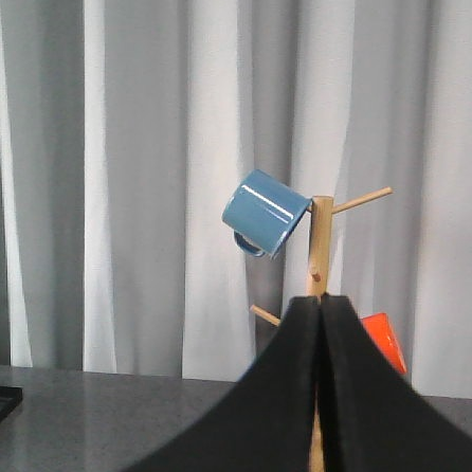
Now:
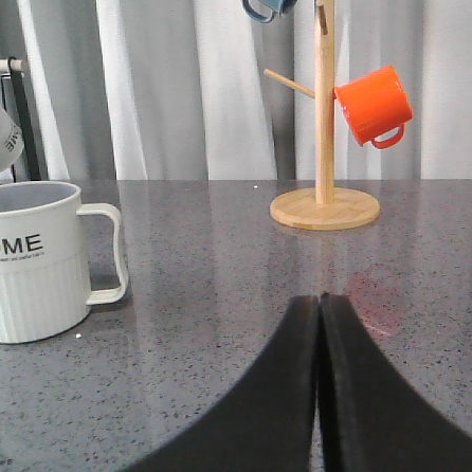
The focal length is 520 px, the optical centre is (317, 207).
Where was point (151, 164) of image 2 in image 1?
[122, 356]
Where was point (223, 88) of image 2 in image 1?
[208, 286]
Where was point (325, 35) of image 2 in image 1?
[317, 282]
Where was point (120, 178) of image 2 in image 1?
[86, 369]
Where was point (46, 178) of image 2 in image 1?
[6, 366]
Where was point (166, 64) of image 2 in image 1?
[151, 256]
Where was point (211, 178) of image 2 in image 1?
[183, 375]
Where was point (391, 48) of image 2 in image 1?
[385, 259]
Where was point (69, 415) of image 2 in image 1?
out of view
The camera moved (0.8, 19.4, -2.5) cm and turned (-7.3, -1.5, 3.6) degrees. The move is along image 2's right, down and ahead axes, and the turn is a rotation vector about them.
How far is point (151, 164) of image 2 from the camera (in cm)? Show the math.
Same point in image 1: (122, 356)
Lens distortion: small
Corrected for the turn = (122, 356) rotated by (7.3, 1.5, -3.6) degrees = (150, 296)
Parallax in y = 296 - 164 = 132 px
Pixels from centre = 296 - 207 = 89 px
Depth = (focal length × move down - pixels from centre × move ahead) / parallax = (520 × 19.4 - 89 × (-2.5)) / 132 = (10088 - (-222.5)) / 132 = 10310.5 / 132 = 78.1 cm
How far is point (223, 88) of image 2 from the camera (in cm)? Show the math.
Same point in image 1: (208, 286)
Lens distortion: small
Corrected for the turn = (208, 286) rotated by (7.3, 1.5, -3.6) degrees = (226, 225)
Parallax in y = 225 - 88 = 137 px
Pixels from centre = 225 - 207 = 18 px
Depth = (focal length × move down - pixels from centre × move ahead) / parallax = (520 × 19.4 - 18 × (-2.5)) / 137 = (10088 - (-45)) / 137 = 10133 / 137 = 74.0 cm
